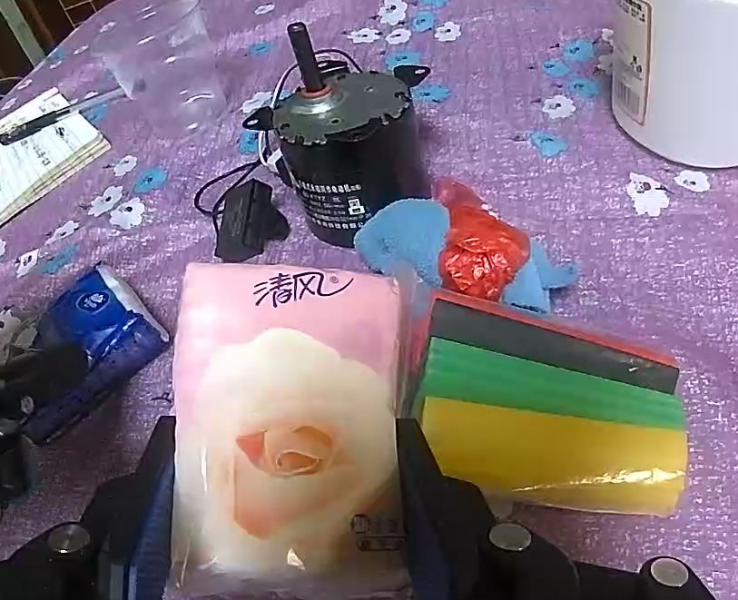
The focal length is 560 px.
[INFO] camera range to pixel (419, 121): 0.27 meters
[INFO] range to pixel (544, 378): 0.14 meters
[INFO] pixel (124, 69) camera range: 0.29 meters
[INFO] pixel (40, 169) depth beyond pixel (675, 236): 0.15 meters
